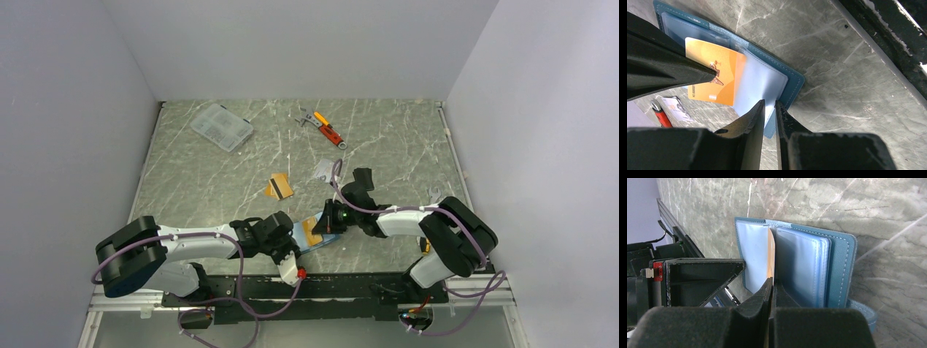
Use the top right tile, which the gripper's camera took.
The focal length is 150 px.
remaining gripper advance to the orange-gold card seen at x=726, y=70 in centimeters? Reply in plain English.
The orange-gold card seen at x=726, y=70 is 2.9 cm ahead.
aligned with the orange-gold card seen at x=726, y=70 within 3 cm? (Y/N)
N
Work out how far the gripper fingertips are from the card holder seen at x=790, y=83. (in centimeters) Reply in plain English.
Looks like 3.2 cm.
